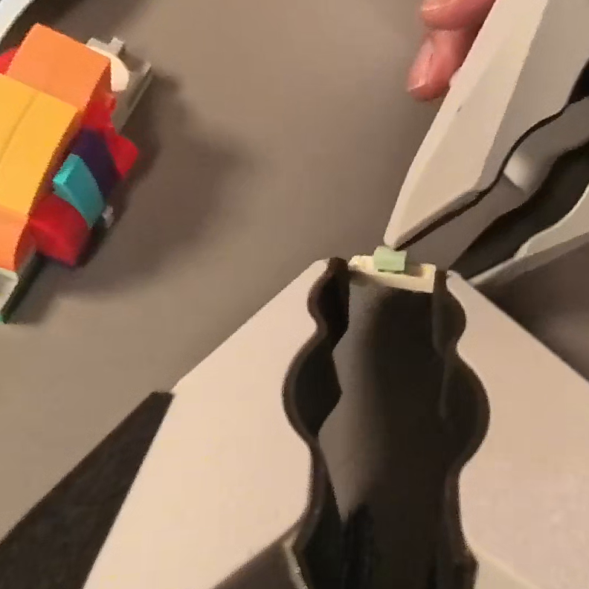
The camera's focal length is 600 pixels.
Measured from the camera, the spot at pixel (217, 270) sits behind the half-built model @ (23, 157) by 3 cm.
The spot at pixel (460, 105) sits 14 cm from the camera.
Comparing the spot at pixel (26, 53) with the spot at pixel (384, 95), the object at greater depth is the spot at pixel (384, 95).
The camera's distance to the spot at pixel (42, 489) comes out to 13 cm.
